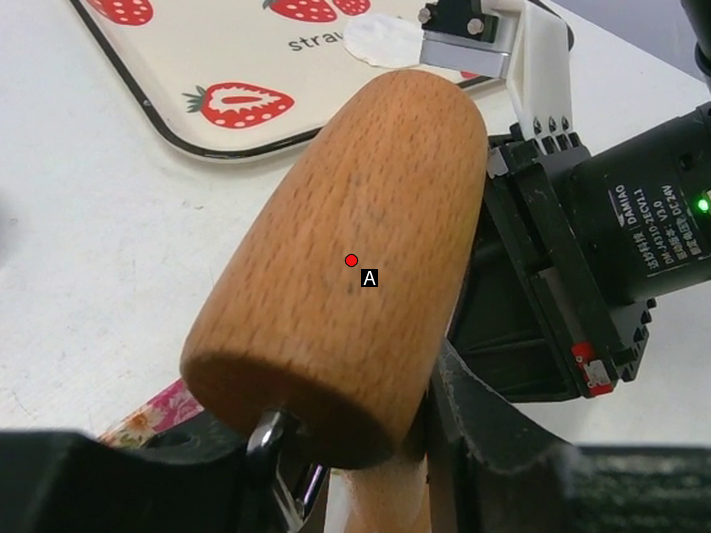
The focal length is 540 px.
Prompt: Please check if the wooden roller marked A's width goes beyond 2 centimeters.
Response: Yes.

